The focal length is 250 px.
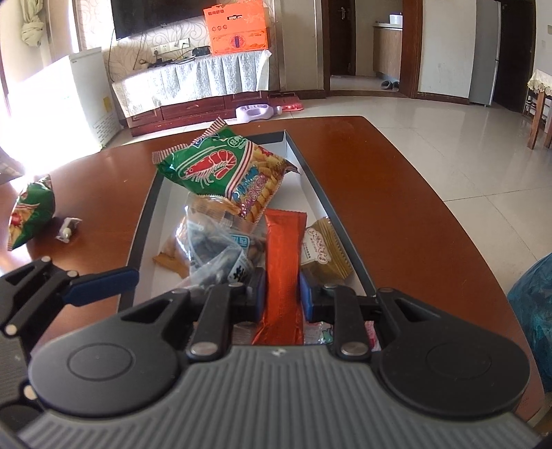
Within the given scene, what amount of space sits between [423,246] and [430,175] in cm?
112.8

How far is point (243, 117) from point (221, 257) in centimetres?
172.2

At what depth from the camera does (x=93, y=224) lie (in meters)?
0.280

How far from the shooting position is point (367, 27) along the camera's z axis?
2.666 metres

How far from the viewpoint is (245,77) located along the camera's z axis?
1.618 metres

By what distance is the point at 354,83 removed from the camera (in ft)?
8.636

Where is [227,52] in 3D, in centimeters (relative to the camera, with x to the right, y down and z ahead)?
(-37.0, -112.8, 152.5)

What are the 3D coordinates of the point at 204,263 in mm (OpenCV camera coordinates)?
(-39, 26, 126)

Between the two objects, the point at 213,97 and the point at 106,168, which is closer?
the point at 106,168

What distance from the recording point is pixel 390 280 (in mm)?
196

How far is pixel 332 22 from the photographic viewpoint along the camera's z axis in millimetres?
2665

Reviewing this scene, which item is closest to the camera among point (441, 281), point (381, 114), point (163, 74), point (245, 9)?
point (441, 281)

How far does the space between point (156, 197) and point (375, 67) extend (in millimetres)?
3674

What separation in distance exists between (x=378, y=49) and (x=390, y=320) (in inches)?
145.12

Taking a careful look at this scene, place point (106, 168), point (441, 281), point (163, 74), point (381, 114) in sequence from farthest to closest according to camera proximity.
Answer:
point (381, 114)
point (163, 74)
point (106, 168)
point (441, 281)

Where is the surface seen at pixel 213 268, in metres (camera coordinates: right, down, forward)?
(-0.033, 0.028, 0.122)

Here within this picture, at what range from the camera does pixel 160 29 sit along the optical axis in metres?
1.593

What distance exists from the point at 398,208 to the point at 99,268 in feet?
1.102

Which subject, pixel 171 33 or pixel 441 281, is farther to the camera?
pixel 171 33

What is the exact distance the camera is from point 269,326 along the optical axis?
0.363ft

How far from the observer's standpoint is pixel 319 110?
1884mm

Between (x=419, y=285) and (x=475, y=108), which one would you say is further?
(x=475, y=108)

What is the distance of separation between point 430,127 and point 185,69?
72.55 inches
